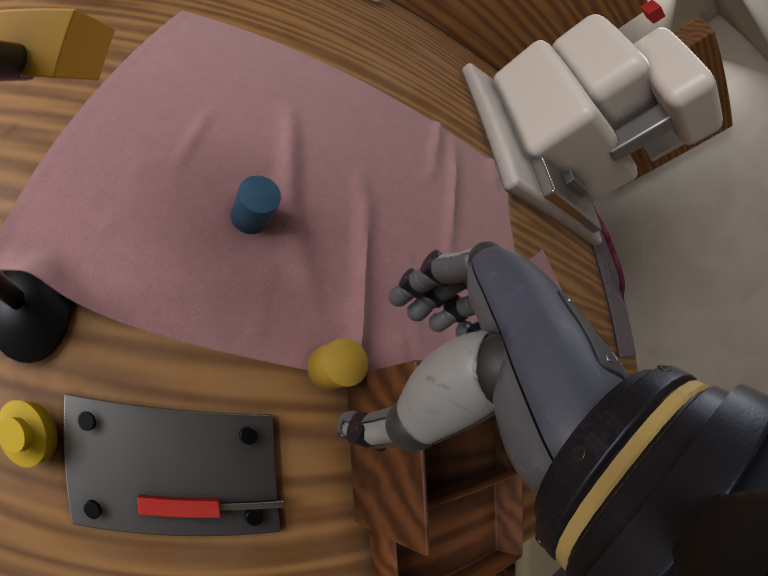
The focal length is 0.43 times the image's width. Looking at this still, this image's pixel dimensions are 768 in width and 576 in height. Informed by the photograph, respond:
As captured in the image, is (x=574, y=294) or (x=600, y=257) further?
(x=600, y=257)

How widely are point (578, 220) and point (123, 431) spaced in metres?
1.13

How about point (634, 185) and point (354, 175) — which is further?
point (634, 185)

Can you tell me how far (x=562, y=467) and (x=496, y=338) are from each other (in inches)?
1.87

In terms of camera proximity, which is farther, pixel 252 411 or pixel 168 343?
pixel 252 411

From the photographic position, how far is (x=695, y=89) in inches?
17.15

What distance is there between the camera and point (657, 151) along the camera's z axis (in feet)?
2.64

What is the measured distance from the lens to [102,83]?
11.24 inches

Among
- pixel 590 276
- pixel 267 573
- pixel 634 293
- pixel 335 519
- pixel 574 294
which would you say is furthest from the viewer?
pixel 634 293

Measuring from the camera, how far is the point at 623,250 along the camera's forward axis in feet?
7.14

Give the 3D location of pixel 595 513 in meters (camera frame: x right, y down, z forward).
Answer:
(0.041, 0.043, 0.044)

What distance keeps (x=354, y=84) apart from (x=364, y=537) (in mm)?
755

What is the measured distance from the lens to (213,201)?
1.147 feet

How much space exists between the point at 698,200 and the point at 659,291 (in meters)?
0.79

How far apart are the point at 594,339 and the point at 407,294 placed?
132 millimetres

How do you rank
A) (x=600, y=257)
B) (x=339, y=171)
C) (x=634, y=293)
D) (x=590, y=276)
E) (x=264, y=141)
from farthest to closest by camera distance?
(x=634, y=293) > (x=600, y=257) > (x=590, y=276) > (x=339, y=171) > (x=264, y=141)

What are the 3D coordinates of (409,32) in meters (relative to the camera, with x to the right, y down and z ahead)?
(0.084, -0.839, 0.857)

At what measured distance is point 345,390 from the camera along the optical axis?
0.37m

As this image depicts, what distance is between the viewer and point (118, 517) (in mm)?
181

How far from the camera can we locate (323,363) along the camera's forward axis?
0.31 meters

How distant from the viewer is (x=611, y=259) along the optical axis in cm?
116.9

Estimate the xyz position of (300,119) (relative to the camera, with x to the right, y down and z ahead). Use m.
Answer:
(-0.133, -0.268, 0.467)

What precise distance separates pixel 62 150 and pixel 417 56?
0.90m
